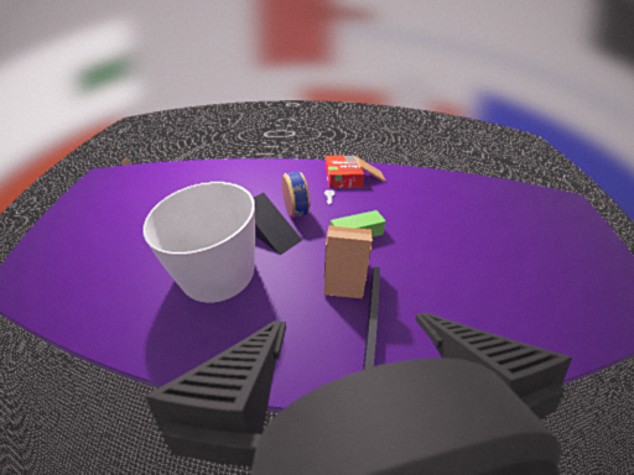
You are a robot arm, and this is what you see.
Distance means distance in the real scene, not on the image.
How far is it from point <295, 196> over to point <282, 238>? Approx. 7.7 cm.
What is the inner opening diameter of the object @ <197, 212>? Approx. 15.7 cm.
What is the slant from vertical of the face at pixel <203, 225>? Approx. 9°.
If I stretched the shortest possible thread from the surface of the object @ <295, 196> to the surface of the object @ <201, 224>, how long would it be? Approx. 9.6 cm.
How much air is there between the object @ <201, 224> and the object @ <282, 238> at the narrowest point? Approx. 2.9 cm.
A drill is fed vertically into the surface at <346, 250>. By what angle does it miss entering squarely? Approx. 74°.
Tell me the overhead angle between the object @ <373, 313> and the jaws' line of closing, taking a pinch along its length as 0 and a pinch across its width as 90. Approx. 78°.
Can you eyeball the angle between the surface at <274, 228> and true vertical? Approx. 61°.
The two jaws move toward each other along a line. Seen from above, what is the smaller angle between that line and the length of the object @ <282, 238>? Approx. 44°.
